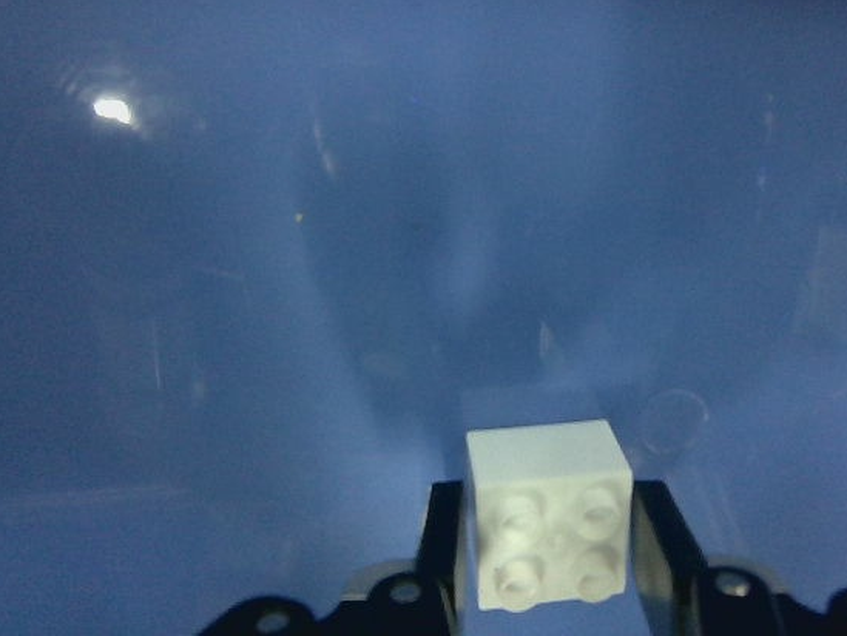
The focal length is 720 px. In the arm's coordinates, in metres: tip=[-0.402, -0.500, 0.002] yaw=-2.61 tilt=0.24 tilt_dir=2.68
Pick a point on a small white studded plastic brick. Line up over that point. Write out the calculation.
Small white studded plastic brick: at (551, 482)
Spot straight below the gripper: (547, 525)
Offset right in the picture: about -0.003 m
Offset up in the picture: about 0.021 m
Picture right, in the arm's axes = (cos(yaw), sin(yaw)) = (cos(-2.61), sin(-2.61)) = (-0.862, -0.507)
Picture up, in the arm's axes = (-sin(yaw), cos(yaw)) = (0.507, -0.862)
Move = offset right * picture right + offset up * picture up = -0.003 * (-0.862, -0.507) + 0.021 * (0.507, -0.862) = (0.013, -0.017) m
Target = tip + move = (-0.402, -0.500) + (0.013, -0.017) = (-0.389, -0.517) m
Length of the move = sqrt(0.013^2 + (-0.017)^2) = 0.021 m
Lined up to begin with (within 0.02 m)? 0.021 >= 0.02, so no
